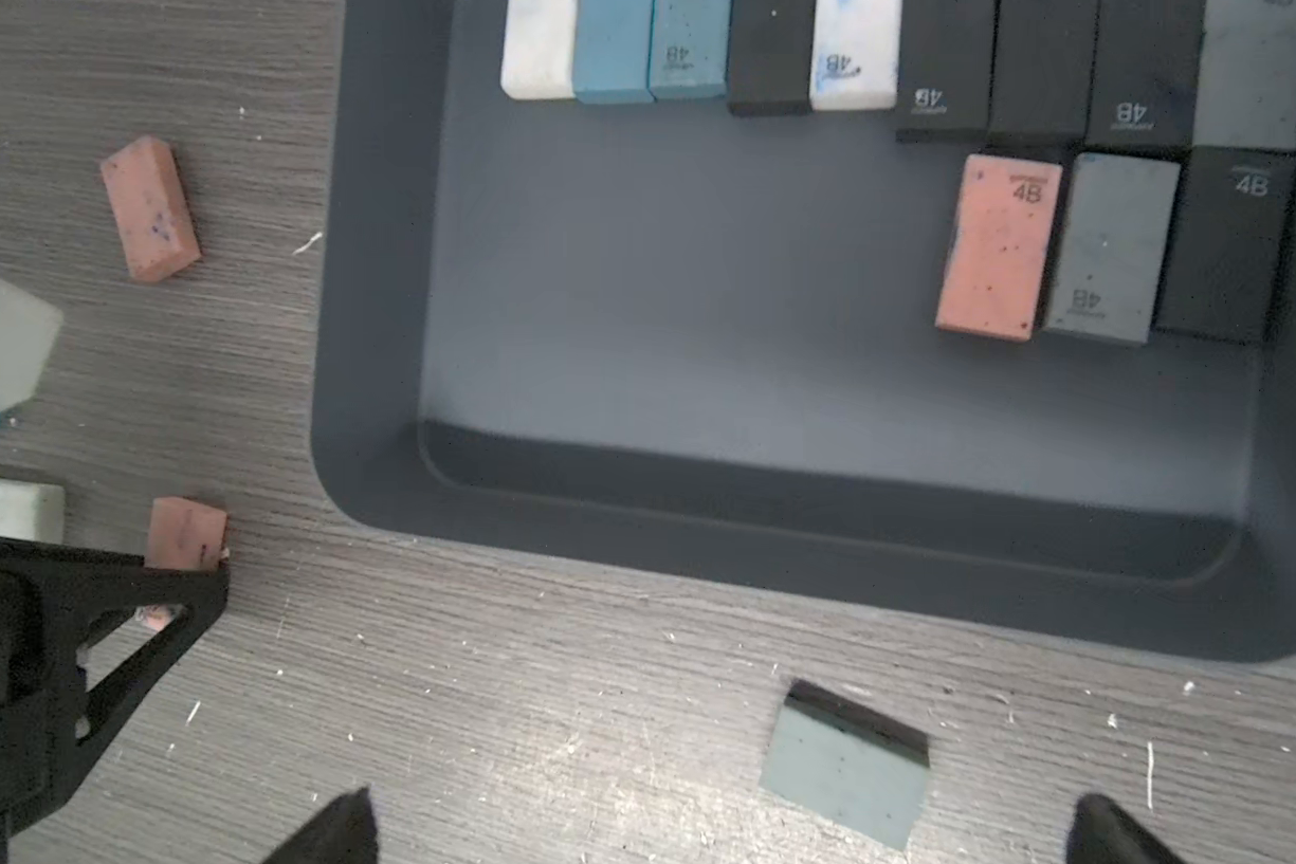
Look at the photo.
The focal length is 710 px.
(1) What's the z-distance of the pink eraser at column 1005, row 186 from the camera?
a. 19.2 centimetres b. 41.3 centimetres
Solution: a
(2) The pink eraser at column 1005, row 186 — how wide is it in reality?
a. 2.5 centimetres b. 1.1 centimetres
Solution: a
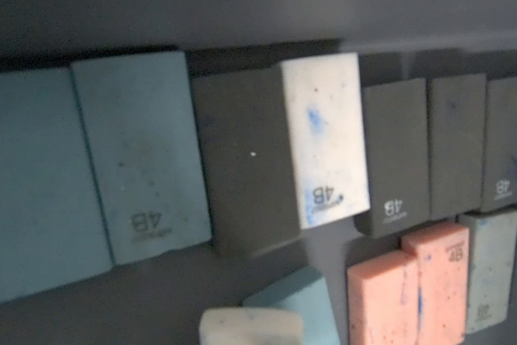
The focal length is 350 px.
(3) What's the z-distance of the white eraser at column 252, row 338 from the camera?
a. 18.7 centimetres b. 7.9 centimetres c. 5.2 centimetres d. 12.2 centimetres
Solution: b
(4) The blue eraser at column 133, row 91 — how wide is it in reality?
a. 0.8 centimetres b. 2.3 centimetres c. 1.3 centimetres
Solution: b
